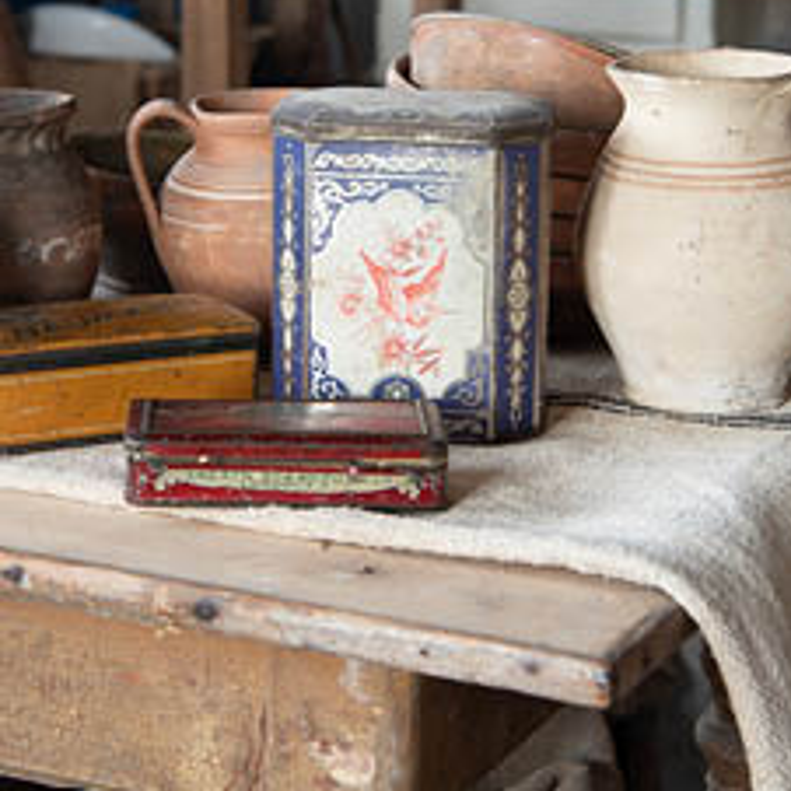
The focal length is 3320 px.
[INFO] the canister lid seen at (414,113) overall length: 16 cm
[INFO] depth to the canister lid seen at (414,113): 194 cm
